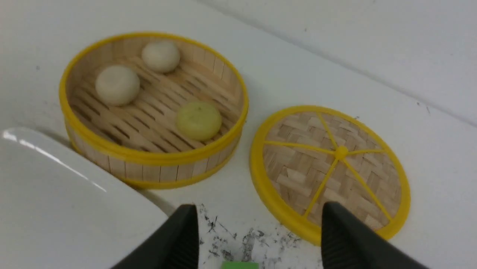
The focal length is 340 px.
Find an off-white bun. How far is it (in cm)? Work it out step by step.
Position in the image: (118, 84)
Edge pixels: (117, 65), (117, 105)
Apparent span = 105 - 65 = 40 px
Real span ≈ 5.2 cm
Depth = focal length * real span / apparent span = 340 * 5.2 / 40 = 44.2 cm
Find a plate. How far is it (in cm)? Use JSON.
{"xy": [78, 219], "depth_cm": 35.1}
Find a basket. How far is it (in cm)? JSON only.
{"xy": [128, 138], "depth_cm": 40.1}
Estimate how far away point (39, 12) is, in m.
0.565
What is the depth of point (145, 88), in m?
0.463
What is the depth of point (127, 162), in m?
0.353
